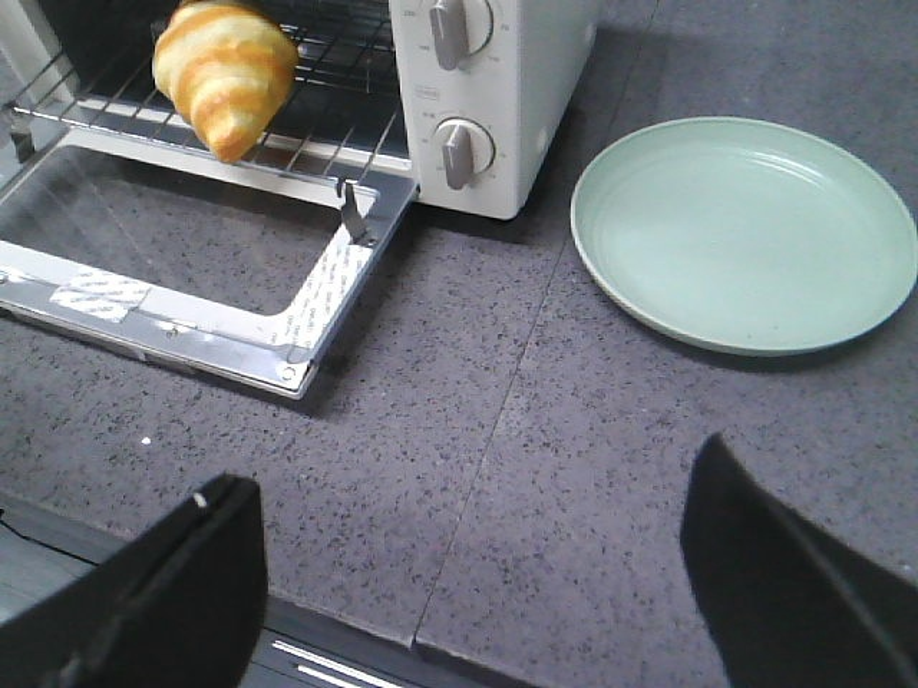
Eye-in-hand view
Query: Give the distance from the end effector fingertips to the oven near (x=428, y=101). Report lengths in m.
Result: 0.306 m
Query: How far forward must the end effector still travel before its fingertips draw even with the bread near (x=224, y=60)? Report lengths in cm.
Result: 32.1 cm
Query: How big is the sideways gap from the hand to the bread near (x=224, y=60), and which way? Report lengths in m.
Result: 0.133 m left
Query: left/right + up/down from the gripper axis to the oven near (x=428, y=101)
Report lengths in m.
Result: 0.020 m left, then 0.051 m up
